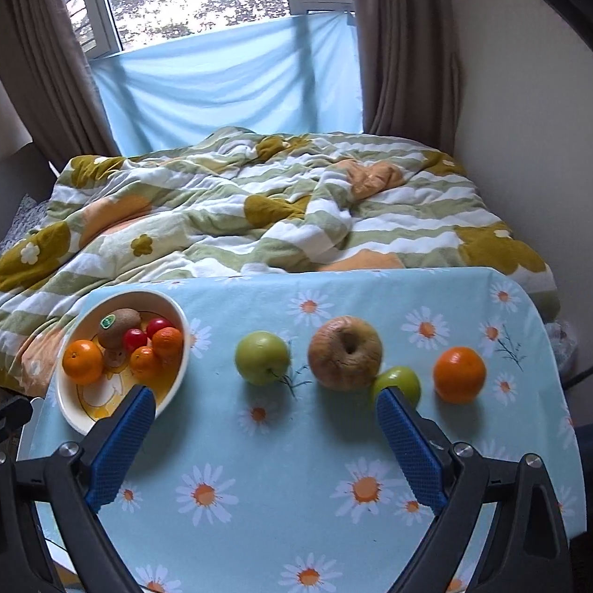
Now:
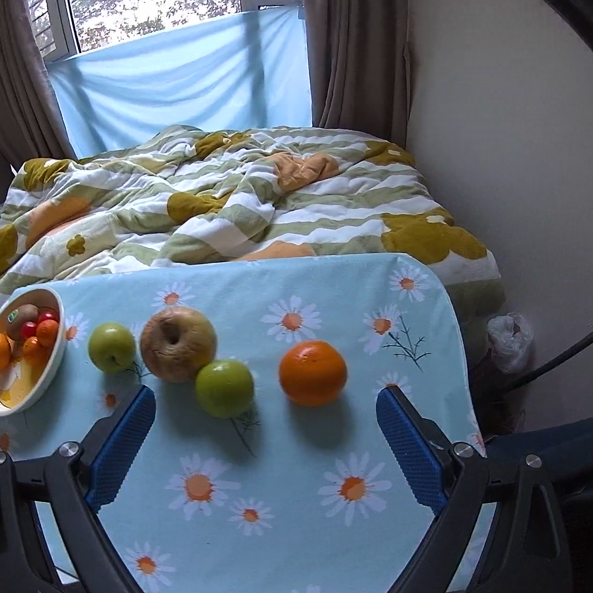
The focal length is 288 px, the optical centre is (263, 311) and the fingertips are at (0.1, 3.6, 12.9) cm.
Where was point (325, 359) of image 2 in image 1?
[474, 362]
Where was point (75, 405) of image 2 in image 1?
[208, 421]
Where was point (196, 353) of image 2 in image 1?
[375, 362]
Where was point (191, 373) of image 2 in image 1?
[366, 381]
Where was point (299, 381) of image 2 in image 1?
[454, 383]
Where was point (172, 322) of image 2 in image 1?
[350, 332]
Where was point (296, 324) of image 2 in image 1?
[431, 332]
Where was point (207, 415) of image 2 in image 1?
[372, 420]
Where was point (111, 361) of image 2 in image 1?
[268, 373]
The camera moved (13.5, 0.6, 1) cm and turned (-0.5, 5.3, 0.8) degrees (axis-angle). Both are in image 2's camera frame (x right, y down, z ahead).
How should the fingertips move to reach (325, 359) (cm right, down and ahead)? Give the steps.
In image 1: (474, 362)
Lens distortion: too large to triangulate
Depth ≈ 22.8 cm
Right of the camera ≈ 5.1 cm
Down from the camera ≈ 3.9 cm
From the fingertips = (right, down, depth) - fingertips = (5.1, 3.9, 22.8) - (0.1, 3.6, 12.9) = (5.0, 0.3, 9.9) cm
If I closed now, would that point be between the fingertips? no
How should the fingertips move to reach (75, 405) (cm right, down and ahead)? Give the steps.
In image 1: (208, 421)
Lens distortion: too large to triangulate
Depth ≈ 26.5 cm
Right of the camera ≈ -21.5 cm
Down from the camera ≈ 10.8 cm
From the fingertips = (right, down, depth) - fingertips = (-21.5, 10.8, 26.5) - (0.1, 3.6, 12.9) = (-21.6, 7.2, 13.6) cm
If I closed now, would that point be between the fingertips? no
